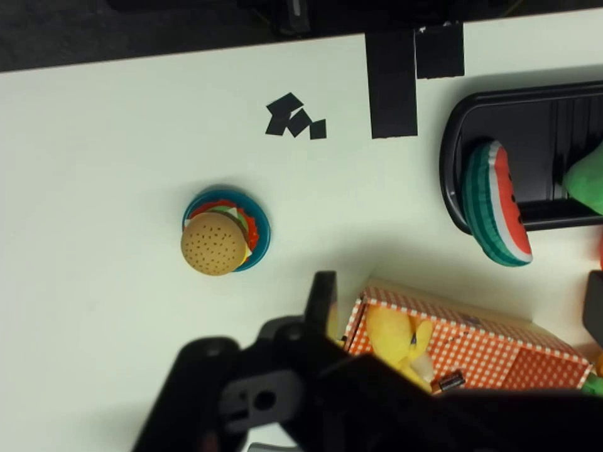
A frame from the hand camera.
**Question:** If the watermelon plush @ (498, 204) slid into the toy burger, which way would the toy burger get knocked from the camera's view, left or right? Return JSON.
**Answer:** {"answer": "left"}

**Question:** If a tool must reach the toy burger from the side not facing the yellow plush @ (389, 333), is that right or left, from the camera's view? Return JSON.
**Answer:** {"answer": "left"}

**Question:** If the items were numbered upward starting from the bottom of the picture, which of the watermelon plush @ (498, 204) or the yellow plush @ (389, 333) gets the larger number? Return JSON.
**Answer:** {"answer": "the watermelon plush"}

**Question:** Between saying the tray @ (517, 119) is on the photo's right and saying it is on the photo's left, which is the mistake, the second or the first? Return JSON.
**Answer:** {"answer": "the second"}

**Question:** Suppose the yellow plush @ (389, 333) stays put and the watermelon plush @ (498, 204) gets nudged away from it. Seen from the camera, does the watermelon plush @ (498, 204) slide right or left? Return JSON.
**Answer:** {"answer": "right"}

**Question:** If the picture loses rows of pixels from its bottom, does the toy burger outlast the yellow plush @ (389, 333)? Return JSON.
**Answer:** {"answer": "yes"}

